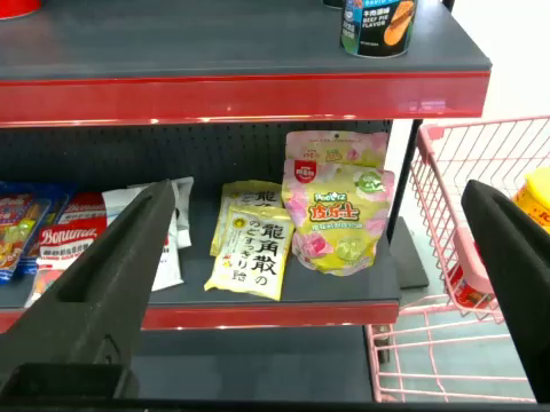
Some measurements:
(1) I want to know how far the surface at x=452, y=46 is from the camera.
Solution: 13.7 inches
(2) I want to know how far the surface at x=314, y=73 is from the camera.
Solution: 12.9 inches
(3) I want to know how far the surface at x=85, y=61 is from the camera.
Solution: 14.0 inches
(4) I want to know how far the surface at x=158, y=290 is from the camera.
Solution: 26.1 inches
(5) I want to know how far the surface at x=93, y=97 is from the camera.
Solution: 13.4 inches
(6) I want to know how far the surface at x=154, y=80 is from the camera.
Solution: 13.1 inches
